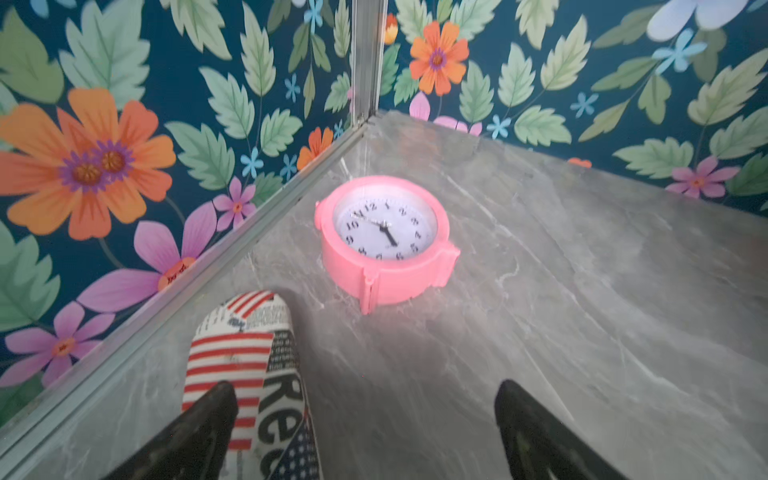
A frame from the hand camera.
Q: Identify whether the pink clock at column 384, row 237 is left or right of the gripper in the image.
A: Confirmed: right.
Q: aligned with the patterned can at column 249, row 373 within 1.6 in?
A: No.
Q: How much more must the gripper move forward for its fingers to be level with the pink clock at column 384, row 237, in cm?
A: It's 13 cm.
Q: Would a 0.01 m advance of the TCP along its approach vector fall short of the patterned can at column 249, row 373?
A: Yes.
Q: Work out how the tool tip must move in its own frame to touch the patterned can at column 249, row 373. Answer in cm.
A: Move the gripper 6 cm left, 3 cm down and 3 cm forward.
